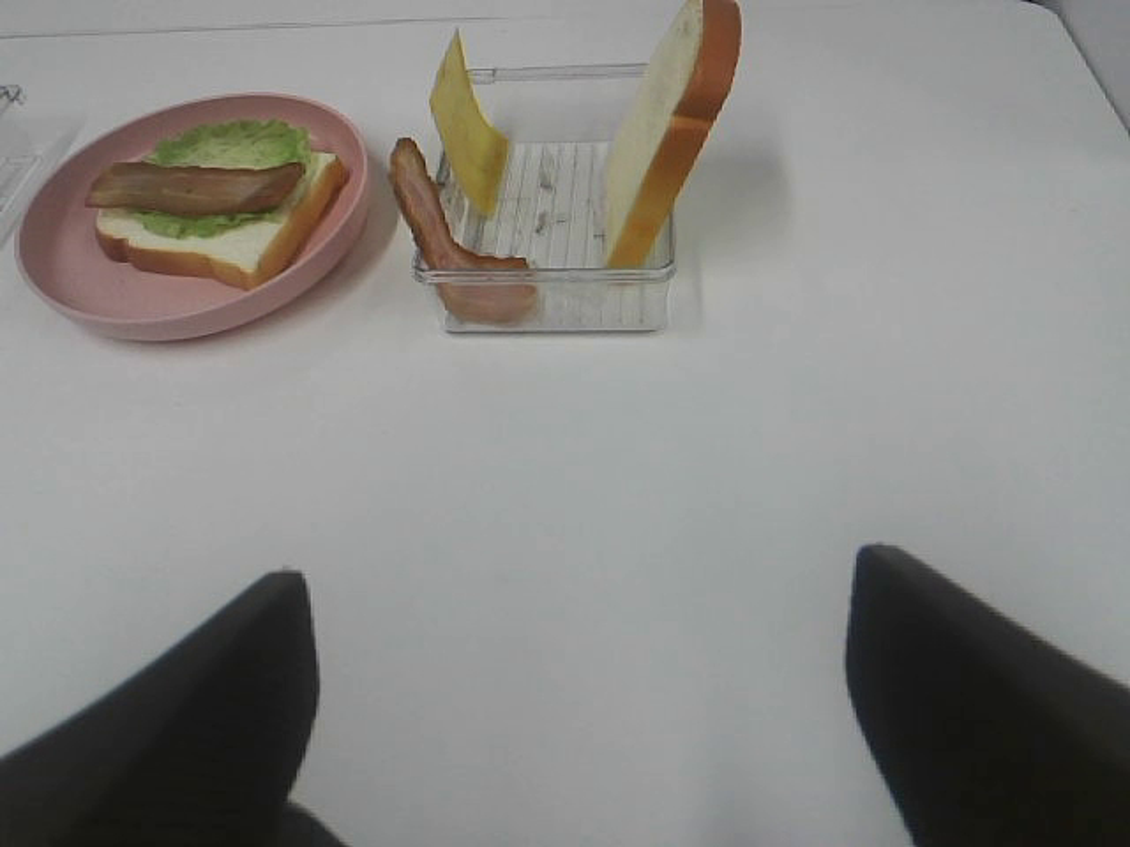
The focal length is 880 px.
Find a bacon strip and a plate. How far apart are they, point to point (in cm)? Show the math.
Bacon strip: pixel (186, 193), depth ≈ 52.4 cm
Plate: pixel (124, 300), depth ≈ 51.0 cm
Difference across the image ≈ 7.1 cm
Depth difference = 52.4 - 51.0 = 1.4 cm
Total distance = √(difference across the image² + depth difference²) = √(7.1² + 1.4²) = 7.2 cm
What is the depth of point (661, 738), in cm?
33.7
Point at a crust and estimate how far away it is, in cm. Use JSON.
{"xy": [304, 219], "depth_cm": 52.8}
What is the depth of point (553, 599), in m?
0.377
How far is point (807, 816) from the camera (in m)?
0.316
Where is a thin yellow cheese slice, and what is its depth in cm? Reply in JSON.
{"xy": [477, 149], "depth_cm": 54.4}
